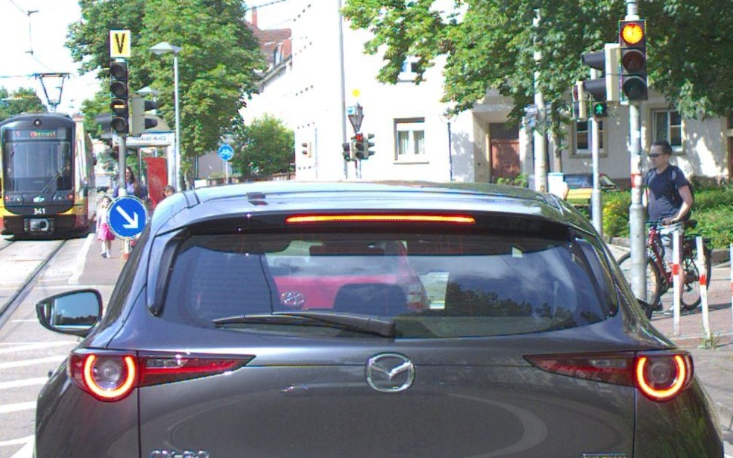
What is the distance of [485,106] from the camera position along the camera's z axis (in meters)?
74.9

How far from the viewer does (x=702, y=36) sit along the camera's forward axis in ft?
150

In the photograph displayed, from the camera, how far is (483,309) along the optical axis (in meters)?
6.64

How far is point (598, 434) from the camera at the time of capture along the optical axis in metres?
6.08

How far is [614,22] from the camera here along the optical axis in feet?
151

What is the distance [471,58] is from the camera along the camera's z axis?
74.9 metres
